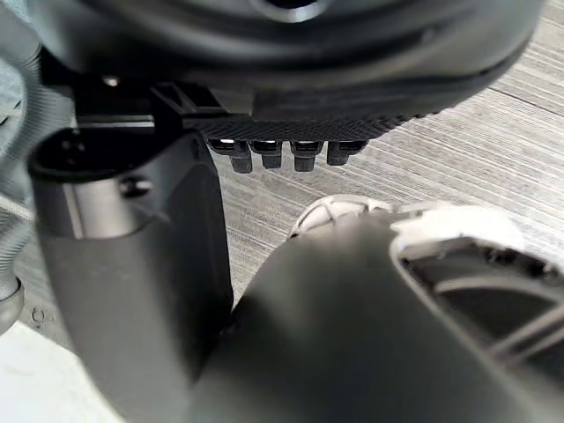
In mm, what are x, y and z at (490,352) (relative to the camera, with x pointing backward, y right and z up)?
(-53, 41, -27)

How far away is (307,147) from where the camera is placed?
0.397 feet

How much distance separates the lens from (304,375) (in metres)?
0.05

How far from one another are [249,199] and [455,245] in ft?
1.93

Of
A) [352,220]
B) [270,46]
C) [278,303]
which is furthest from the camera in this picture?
[352,220]

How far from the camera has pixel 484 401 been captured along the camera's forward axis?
46mm

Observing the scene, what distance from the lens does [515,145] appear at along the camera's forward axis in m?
0.60

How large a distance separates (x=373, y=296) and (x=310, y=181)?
588mm

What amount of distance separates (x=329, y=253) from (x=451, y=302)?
0.109 ft

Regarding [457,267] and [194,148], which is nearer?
[194,148]

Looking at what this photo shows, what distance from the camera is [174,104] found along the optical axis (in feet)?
0.19

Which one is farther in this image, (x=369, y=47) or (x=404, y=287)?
(x=404, y=287)

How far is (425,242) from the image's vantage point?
3.71 inches

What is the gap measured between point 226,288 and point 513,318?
2.68 inches

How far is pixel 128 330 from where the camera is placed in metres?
0.05

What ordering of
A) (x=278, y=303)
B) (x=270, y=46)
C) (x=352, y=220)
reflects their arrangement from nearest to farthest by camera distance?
(x=270, y=46)
(x=278, y=303)
(x=352, y=220)

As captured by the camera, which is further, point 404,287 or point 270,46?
point 404,287

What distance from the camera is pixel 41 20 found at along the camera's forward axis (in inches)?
1.76

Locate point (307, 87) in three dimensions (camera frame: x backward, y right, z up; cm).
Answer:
(-5.2, 0.4, 2.5)

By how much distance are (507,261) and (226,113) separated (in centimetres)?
9.4

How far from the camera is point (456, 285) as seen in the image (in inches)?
2.81

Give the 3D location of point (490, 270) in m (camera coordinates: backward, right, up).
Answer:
(-0.078, 0.059, -0.016)

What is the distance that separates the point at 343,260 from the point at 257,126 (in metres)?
0.04
